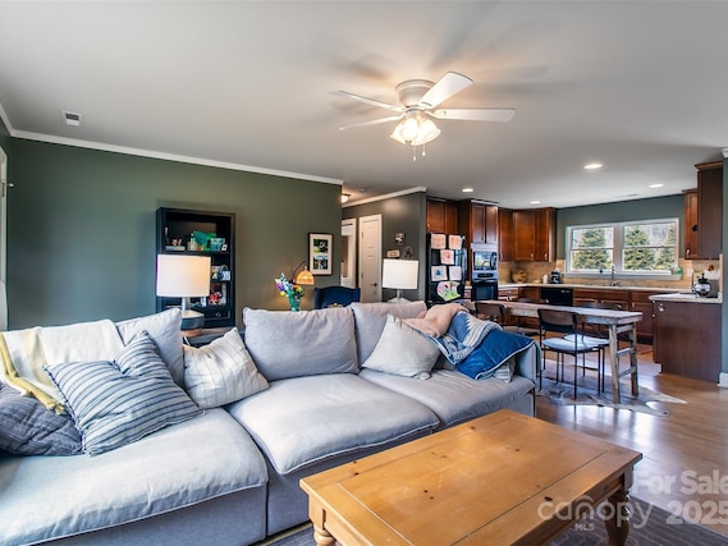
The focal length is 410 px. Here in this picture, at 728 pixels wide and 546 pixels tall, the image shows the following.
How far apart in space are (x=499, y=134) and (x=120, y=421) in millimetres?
3522

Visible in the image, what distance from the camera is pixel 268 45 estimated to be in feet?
7.15

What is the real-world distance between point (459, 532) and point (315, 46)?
2.28 meters

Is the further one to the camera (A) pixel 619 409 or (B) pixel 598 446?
(A) pixel 619 409

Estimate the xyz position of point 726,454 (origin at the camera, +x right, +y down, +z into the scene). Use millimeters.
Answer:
(2364, 1188, 2708)

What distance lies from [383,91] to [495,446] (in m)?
2.25

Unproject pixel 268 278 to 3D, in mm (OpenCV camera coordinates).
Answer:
(-1221, 66, 5120)

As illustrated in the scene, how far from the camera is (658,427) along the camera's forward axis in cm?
313

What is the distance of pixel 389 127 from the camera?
3514mm

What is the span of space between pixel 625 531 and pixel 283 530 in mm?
1415

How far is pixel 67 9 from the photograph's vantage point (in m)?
1.88

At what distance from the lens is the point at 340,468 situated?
4.90 ft

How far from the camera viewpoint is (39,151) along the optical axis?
12.4 ft

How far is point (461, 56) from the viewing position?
2.28 metres

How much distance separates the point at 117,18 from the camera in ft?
6.38

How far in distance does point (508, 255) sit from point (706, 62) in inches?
241

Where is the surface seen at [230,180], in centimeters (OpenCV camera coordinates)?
(-160, -111, 484)

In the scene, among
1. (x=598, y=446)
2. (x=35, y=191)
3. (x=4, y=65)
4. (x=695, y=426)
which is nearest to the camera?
(x=598, y=446)

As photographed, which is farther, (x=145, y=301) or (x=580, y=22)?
(x=145, y=301)

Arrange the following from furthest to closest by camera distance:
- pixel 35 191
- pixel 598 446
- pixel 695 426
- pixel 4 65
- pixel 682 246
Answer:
pixel 682 246
pixel 35 191
pixel 695 426
pixel 4 65
pixel 598 446

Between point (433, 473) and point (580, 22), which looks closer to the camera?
point (433, 473)

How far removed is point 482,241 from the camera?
740cm

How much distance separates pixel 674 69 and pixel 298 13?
2205 mm
